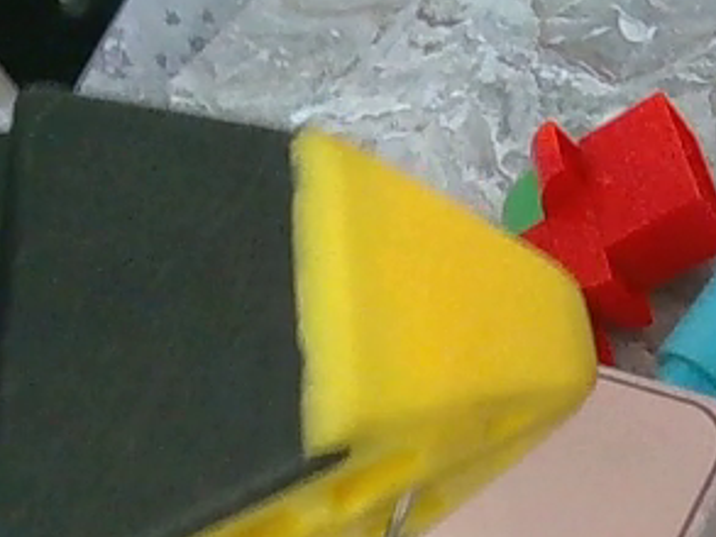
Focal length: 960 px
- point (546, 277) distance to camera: 4.3 inches
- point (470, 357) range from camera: 3.8 inches
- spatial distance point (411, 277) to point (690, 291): 11.7 inches
